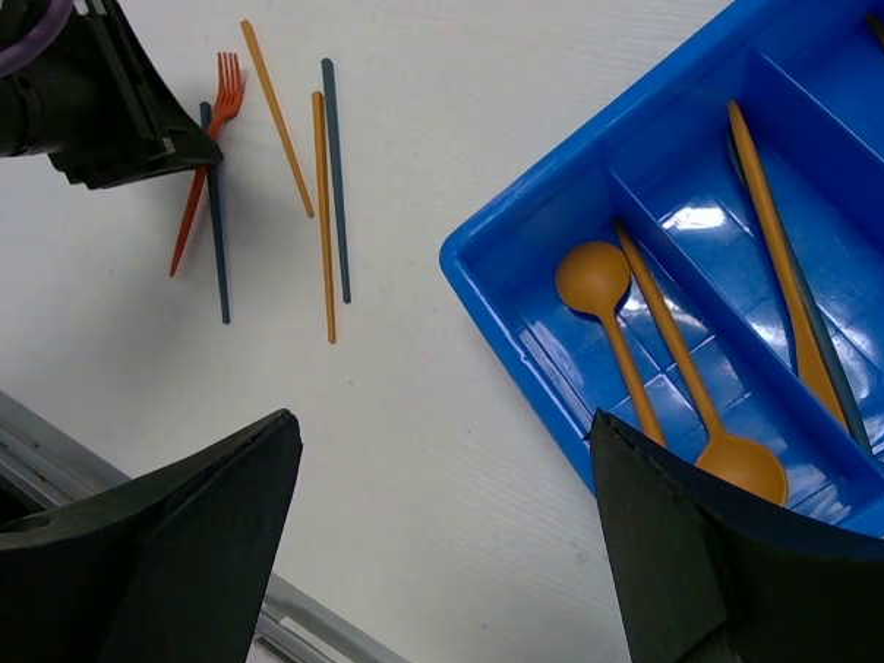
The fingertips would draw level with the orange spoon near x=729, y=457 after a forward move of 6 centimetres.
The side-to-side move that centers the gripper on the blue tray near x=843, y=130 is 16 centimetres to the right.
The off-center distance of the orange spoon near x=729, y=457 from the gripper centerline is 13 centimetres to the right.
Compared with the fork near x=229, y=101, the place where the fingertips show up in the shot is lower.
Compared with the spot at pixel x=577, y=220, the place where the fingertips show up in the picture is lower.
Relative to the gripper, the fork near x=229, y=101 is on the left.
